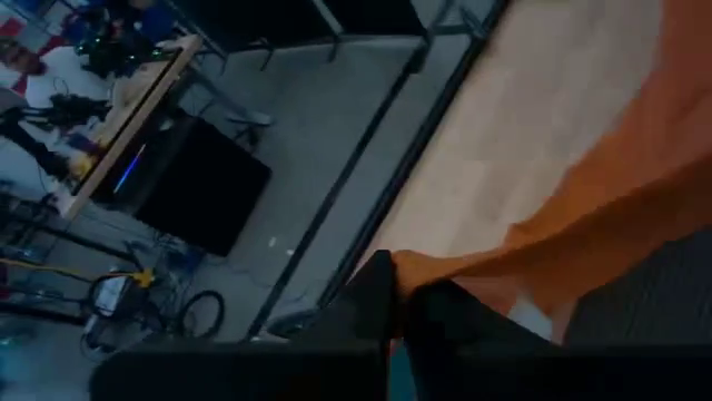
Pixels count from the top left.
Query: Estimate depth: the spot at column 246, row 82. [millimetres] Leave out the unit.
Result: 3235
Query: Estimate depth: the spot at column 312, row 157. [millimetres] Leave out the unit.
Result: 2160
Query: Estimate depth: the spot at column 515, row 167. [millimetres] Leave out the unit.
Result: 507
